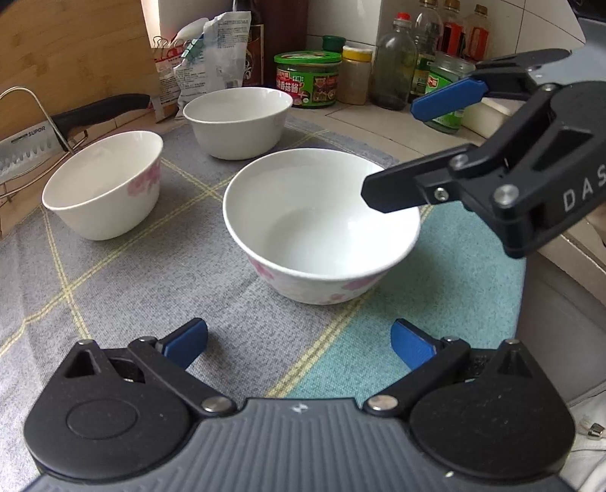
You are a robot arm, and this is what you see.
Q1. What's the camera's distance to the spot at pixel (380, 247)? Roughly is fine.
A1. 0.17 m.

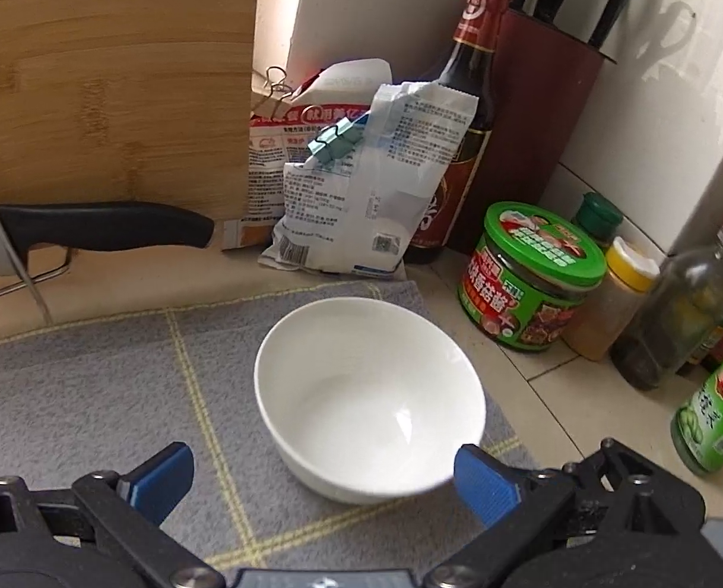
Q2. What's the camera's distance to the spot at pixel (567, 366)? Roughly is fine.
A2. 0.34 m.

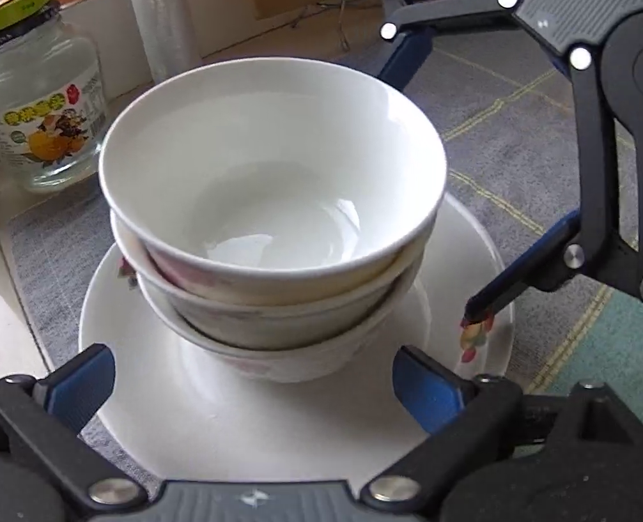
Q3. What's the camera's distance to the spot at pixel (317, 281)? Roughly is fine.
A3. 0.12 m.

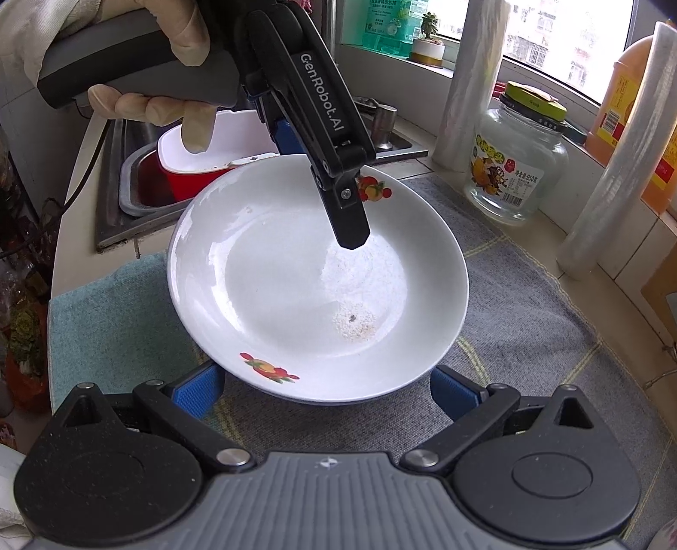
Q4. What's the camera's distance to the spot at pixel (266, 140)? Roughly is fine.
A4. 0.48 m.

